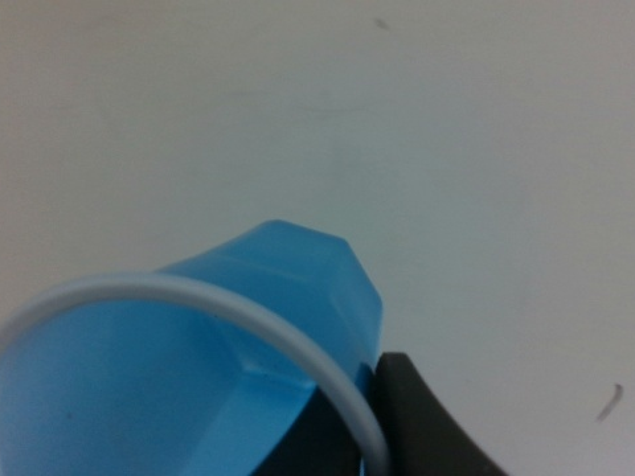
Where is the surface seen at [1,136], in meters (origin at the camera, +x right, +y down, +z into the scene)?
(-0.153, -0.049, 0.296)

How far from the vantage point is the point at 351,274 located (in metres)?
0.27

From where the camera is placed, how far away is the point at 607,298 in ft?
0.86

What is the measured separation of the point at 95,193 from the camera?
0.967 feet

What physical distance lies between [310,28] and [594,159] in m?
0.14

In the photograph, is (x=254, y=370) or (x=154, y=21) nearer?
(x=254, y=370)

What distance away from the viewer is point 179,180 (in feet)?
0.94

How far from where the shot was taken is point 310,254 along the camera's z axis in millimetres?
272

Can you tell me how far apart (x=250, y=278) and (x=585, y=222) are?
14.8 centimetres

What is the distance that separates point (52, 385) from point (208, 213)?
0.13 m

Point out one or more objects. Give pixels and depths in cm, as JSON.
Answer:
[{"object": "cup", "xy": [176, 364], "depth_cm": 17.0}]

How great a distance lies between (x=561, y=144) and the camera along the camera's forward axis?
0.26m

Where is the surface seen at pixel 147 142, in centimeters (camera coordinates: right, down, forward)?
(-8.0, -4.5, 28.7)

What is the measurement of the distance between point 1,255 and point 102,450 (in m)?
0.18

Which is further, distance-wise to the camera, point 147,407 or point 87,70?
point 87,70

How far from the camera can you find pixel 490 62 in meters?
0.26

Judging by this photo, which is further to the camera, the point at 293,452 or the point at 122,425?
the point at 122,425

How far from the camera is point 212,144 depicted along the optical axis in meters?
0.28
